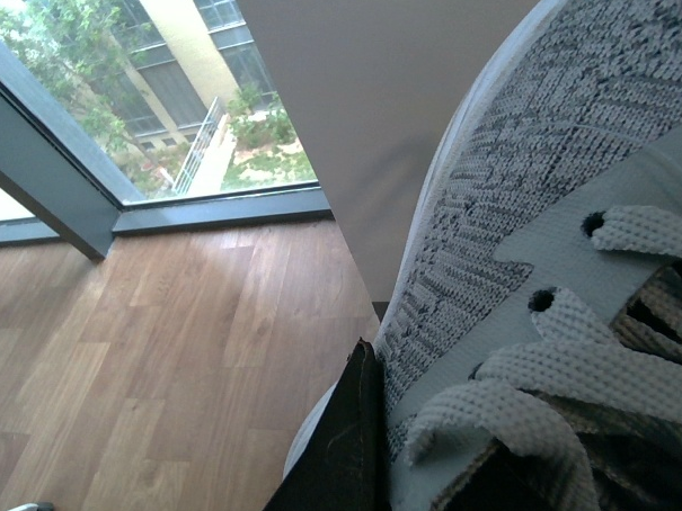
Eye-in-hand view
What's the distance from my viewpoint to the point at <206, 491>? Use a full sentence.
The camera depth at the point at <206, 491> is 859 millimeters.
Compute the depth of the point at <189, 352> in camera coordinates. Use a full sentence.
The camera is separated from the point at <189, 352> by 1081 millimeters.
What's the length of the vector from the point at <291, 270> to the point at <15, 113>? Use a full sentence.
Measured point to point, the point at <291, 270> and the point at <15, 113> are 777 millimeters apart.
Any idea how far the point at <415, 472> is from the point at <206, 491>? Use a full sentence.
The distance from the point at <415, 472> to the point at <206, 491> is 939 millimeters.
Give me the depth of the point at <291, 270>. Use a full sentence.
Measured from the camera, the point at <291, 270> is 1168 millimeters away.
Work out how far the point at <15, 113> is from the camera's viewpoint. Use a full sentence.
The z-distance from the camera to the point at <15, 113> is 1091 millimeters.
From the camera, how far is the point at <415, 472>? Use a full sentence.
The point at <415, 472> has a depth from the camera of 68 millimeters.
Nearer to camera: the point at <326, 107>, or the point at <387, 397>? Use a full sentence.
Comparing the point at <326, 107> and the point at <387, 397>, the smaller distance from the camera belongs to the point at <387, 397>.
